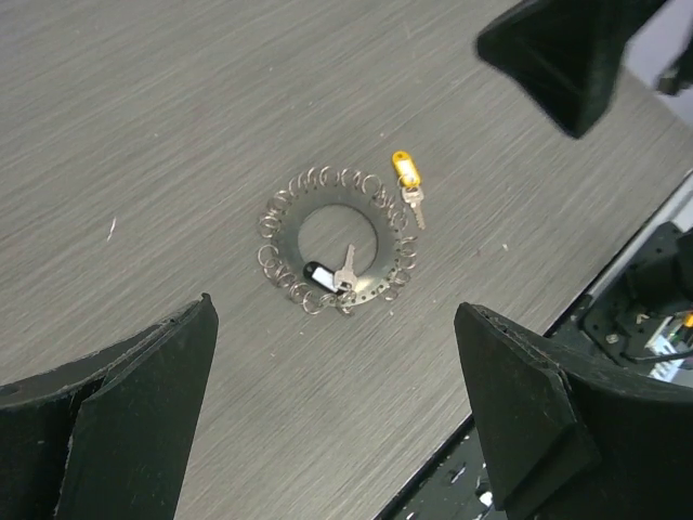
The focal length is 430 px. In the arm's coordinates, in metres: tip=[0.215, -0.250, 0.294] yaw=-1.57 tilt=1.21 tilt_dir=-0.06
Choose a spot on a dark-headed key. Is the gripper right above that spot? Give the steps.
Dark-headed key: pixel (326, 276)
Where the gripper would land: (295, 373)
Offset right in the picture ≈ 0.027 m
Offset up in the picture ≈ 0.096 m
Picture right, in the arm's axes = (cos(yaw), sin(yaw)) = (cos(-1.57), sin(-1.57)) = (0.001, -1.000)
Picture up, in the arm's axes = (-sin(yaw), cos(yaw)) = (1.000, 0.001)
Move = offset right × picture right + offset up × picture up = 0.027 × (0.001, -1.000) + 0.096 × (1.000, 0.001) = (0.096, -0.027) m
Goal = tip + move = (0.215, -0.250) + (0.096, -0.027) = (0.311, -0.277) m
Length of the move = √(0.096² + (-0.027)²) = 0.100 m
Lined up (within 0.02 m)? 0.100 ≥ 0.02, so no
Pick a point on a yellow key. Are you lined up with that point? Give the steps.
Yellow key: pixel (406, 174)
Where the gripper would land: (295, 373)
Offset right in the picture ≈ 0.116 m
Offset up in the picture ≈ 0.219 m
Picture right, in the arm's axes = (cos(yaw), sin(yaw)) = (cos(-1.57), sin(-1.57)) = (0.001, -1.000)
Picture up, in the arm's axes = (-sin(yaw), cos(yaw)) = (1.000, 0.001)
Move = offset right × picture right + offset up × picture up = 0.116 × (0.001, -1.000) + 0.219 × (1.000, 0.001) = (0.219, -0.116) m
Goal = tip + move = (0.215, -0.250) + (0.219, -0.116) = (0.434, -0.366) m
Length of the move = √(0.219² + (-0.116)²) = 0.248 m
Lined up (within 0.02 m)? 0.248 ≥ 0.02, so no
